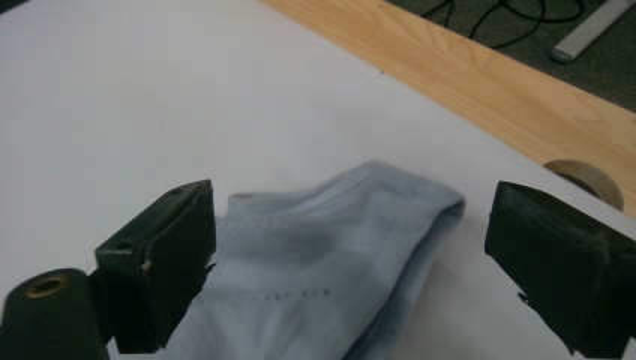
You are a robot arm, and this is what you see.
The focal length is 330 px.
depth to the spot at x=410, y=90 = 0.245 m
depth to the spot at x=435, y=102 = 0.237 m
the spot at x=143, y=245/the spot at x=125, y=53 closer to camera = the spot at x=143, y=245
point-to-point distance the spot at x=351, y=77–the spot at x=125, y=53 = 0.222 m
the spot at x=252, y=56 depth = 0.287 m
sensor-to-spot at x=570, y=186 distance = 0.193 m
